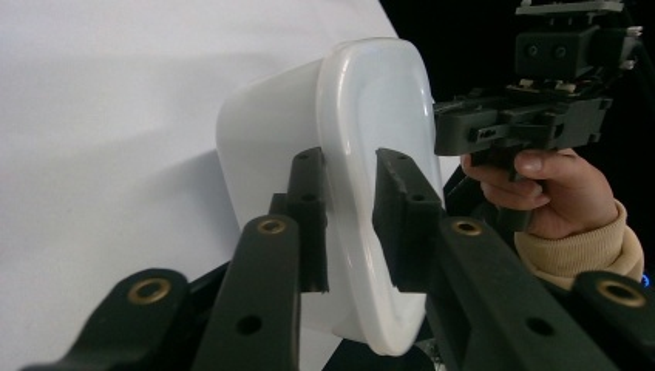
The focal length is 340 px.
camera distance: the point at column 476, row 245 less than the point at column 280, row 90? yes
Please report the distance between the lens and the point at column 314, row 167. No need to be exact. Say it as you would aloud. ten centimetres
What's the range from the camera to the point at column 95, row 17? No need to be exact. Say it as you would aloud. sixteen centimetres
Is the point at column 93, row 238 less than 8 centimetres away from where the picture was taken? no
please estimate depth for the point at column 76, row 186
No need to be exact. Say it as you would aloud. twelve centimetres
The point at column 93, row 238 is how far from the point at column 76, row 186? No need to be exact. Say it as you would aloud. two centimetres
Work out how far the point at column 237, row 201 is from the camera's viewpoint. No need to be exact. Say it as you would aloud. seventeen centimetres
